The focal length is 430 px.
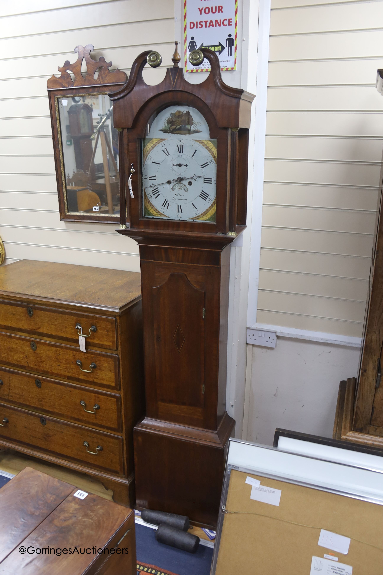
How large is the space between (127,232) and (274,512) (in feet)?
3.97

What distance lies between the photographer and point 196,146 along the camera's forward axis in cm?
159

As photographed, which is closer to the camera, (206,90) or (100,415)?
(206,90)

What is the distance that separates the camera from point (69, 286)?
2186 millimetres

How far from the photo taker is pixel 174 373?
192cm

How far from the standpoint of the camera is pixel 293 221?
2051 mm

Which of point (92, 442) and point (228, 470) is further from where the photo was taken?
point (92, 442)

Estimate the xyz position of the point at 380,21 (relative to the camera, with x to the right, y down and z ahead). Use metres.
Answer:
(0.76, -1.06, 1.72)

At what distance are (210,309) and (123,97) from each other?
88 cm

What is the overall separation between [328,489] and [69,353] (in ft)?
4.18

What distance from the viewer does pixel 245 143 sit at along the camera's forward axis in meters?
1.73

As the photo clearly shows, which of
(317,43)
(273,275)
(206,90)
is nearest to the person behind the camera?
(206,90)

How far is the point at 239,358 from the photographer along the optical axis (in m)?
2.13

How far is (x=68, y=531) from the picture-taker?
140 cm

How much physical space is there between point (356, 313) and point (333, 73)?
108cm

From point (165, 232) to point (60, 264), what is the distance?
3.62 feet

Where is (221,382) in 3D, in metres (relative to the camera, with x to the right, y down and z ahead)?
(0.14, 0.43, 1.95)

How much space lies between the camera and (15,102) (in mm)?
2422

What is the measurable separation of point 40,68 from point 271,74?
1.26 metres

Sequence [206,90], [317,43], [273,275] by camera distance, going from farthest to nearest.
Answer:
[273,275]
[317,43]
[206,90]

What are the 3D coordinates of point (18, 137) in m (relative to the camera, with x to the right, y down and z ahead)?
(-1.00, -0.86, 2.48)

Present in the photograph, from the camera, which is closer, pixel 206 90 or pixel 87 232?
pixel 206 90

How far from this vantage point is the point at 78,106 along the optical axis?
2238 millimetres
